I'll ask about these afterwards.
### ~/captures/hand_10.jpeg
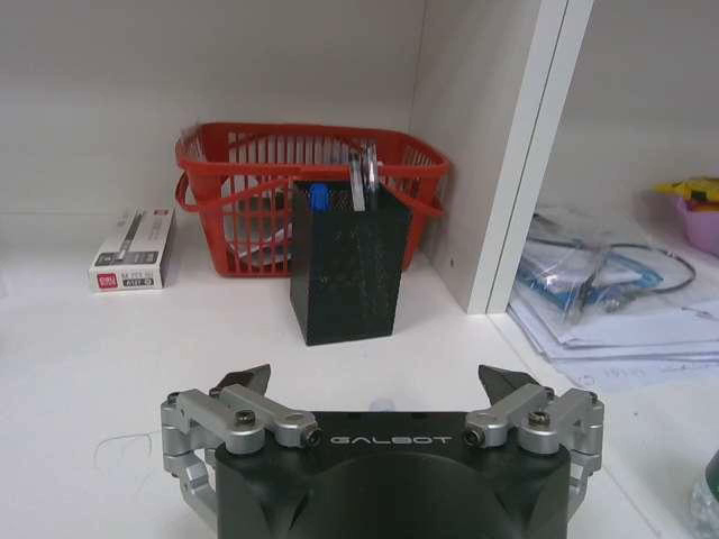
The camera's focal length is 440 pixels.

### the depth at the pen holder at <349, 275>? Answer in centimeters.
32.0cm

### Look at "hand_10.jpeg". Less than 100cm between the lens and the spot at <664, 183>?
yes

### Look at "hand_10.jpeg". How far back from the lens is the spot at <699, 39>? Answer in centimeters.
55.7cm

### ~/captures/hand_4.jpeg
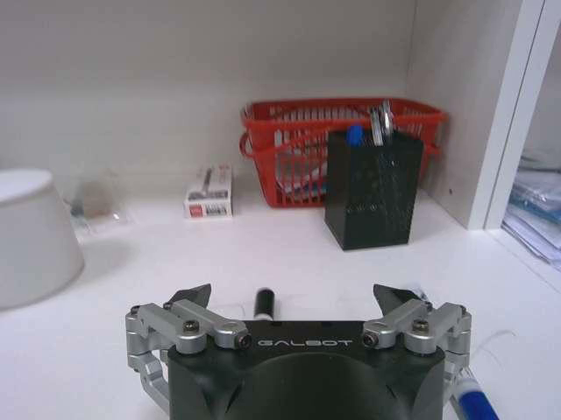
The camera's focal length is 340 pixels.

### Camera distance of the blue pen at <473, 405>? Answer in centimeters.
18.4cm

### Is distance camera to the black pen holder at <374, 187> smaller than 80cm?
yes

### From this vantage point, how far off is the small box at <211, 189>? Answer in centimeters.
45.5cm

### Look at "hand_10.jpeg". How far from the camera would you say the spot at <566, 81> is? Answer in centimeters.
31.0cm

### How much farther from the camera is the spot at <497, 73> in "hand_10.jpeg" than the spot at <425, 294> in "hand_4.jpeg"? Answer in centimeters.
5.2cm

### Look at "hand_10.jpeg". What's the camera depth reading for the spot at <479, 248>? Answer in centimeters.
37.1cm

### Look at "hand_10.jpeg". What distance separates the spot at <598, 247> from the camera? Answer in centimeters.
41.9cm

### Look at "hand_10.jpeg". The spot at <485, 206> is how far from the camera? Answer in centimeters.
35.9cm

